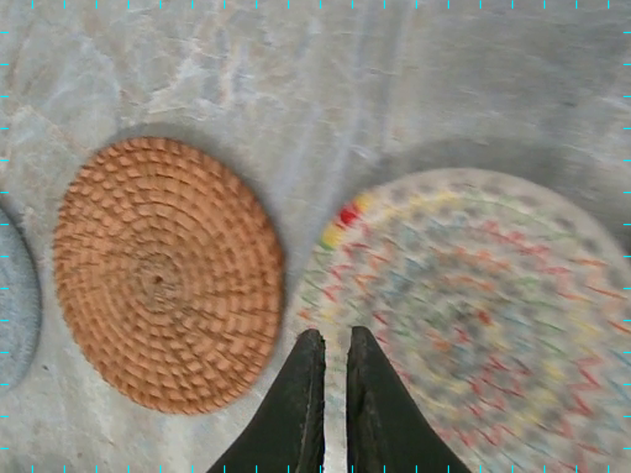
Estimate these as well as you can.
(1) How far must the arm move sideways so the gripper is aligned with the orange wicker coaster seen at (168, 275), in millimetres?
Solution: left by 62 millimetres
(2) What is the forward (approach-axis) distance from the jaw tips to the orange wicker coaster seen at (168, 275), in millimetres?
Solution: 75 millimetres
